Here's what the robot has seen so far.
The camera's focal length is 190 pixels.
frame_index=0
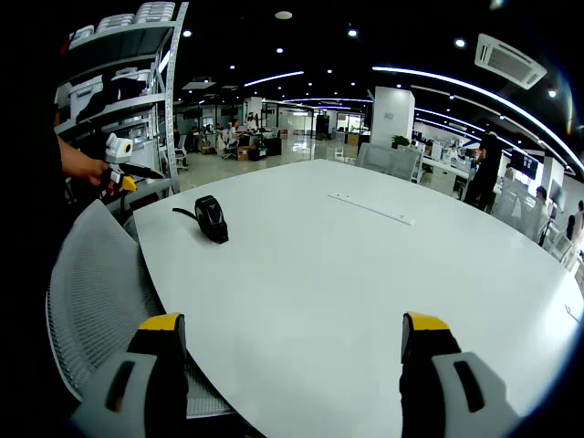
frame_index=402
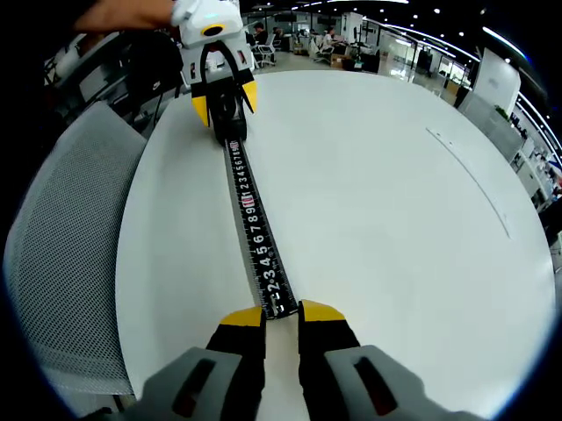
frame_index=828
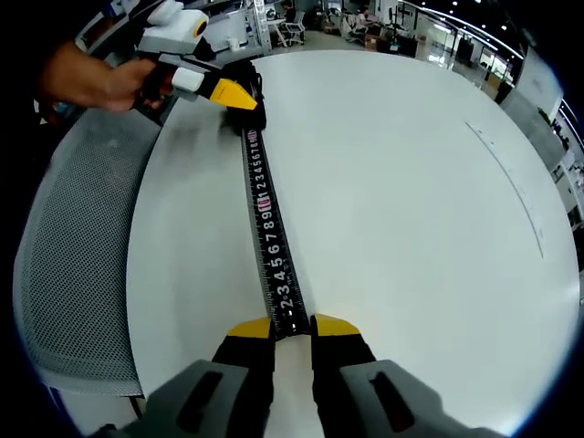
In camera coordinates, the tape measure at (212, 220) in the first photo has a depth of 37.9 centimeters.
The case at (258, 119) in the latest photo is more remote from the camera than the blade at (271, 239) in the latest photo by 6.7 centimeters.
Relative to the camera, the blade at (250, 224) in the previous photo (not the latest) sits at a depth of 15.6 centimeters.
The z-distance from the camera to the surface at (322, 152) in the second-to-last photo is 22.7 centimeters.
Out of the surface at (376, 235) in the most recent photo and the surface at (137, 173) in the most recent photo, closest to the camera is the surface at (376, 235) in the most recent photo.
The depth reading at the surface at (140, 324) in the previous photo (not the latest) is 11.5 centimeters.
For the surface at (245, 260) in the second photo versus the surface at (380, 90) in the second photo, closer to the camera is the surface at (245, 260) in the second photo.
